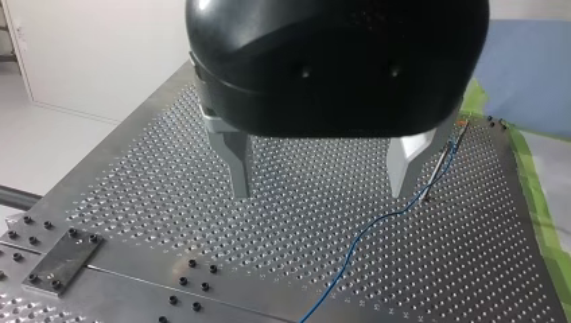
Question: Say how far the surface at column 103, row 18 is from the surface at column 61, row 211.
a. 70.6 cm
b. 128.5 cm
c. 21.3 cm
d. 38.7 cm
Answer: b

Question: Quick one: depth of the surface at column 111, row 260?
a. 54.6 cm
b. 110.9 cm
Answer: a

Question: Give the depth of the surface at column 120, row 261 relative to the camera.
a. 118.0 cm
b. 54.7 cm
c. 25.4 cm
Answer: b

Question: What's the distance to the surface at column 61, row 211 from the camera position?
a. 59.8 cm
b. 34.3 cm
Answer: a

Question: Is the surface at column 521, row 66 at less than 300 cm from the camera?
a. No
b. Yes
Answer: b

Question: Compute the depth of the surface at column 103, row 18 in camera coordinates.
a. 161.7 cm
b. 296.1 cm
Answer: a

